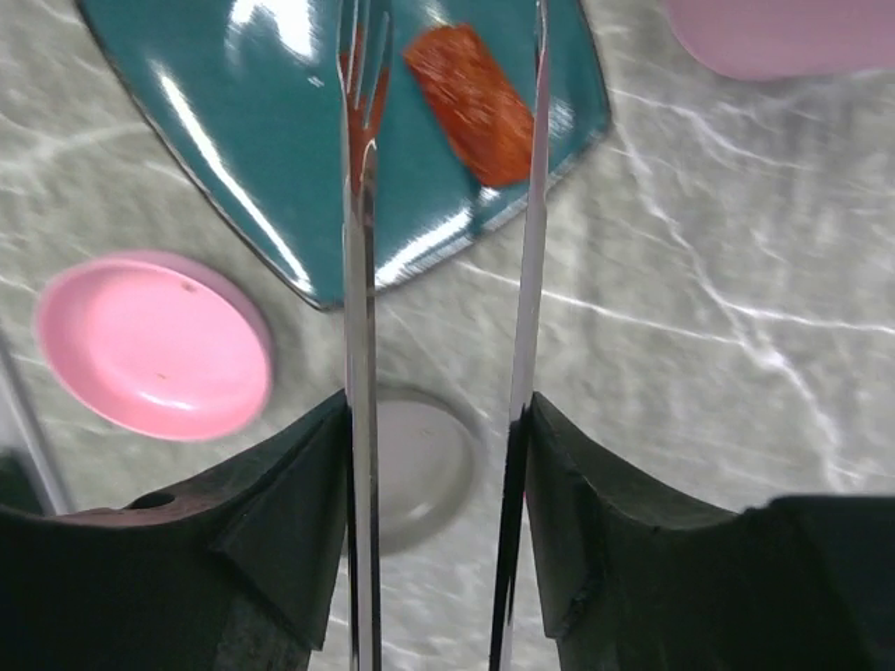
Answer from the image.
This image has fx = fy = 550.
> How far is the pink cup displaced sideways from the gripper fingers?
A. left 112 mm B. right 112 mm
B
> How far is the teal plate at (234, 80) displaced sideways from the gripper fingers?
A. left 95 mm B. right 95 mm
A
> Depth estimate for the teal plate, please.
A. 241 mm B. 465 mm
A
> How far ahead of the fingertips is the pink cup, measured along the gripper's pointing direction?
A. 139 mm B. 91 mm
A
